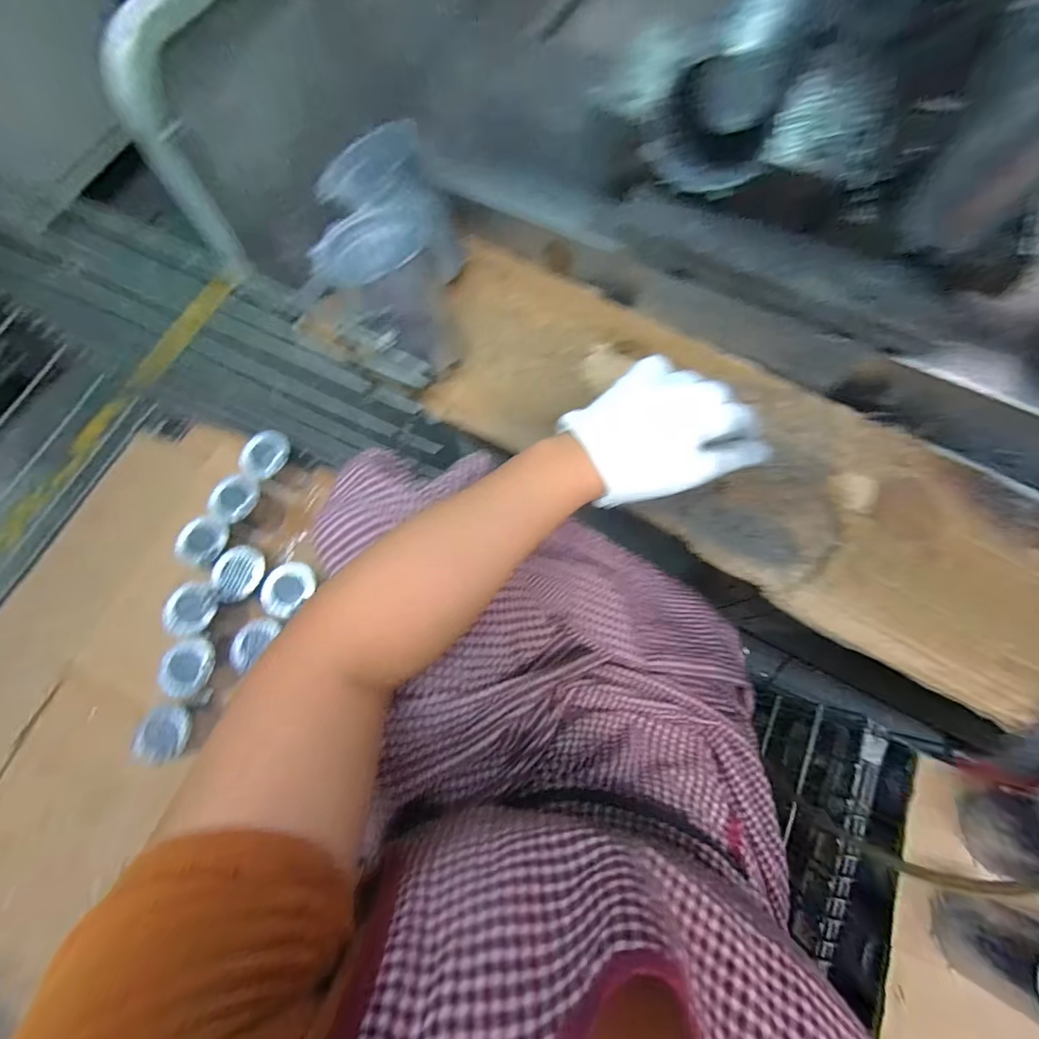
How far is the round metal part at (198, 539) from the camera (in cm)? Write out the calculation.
Opposite edges: (175, 542), (228, 542)
Physical size ≈ 9.7 cm
Size in the image = 228 − 175 = 53 px
Focal length ≈ 470 px
Depth = focal length × physical size ÷ size in the image = 470 × 9.7 ÷ 53 = 86.0 cm
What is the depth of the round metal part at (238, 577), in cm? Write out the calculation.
Opposite edges: (238, 545), (238, 602)
Physical size ≈ 10.3 cm
Size in the image = 602 − 545 = 57 px
Depth = focal length × physical size ÷ size in the image = 470 × 10.3 ÷ 57 = 84.9 cm
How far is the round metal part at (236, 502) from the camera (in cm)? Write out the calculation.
Opposite edges: (248, 478), (219, 520)
Physical size ≈ 9.6 cm
Size in the image = √((248 − 219)² + (520 − 478)²) = 51 px
Depth = focal length × physical size ÷ size in the image = 470 × 9.6 ÷ 51 = 88.5 cm
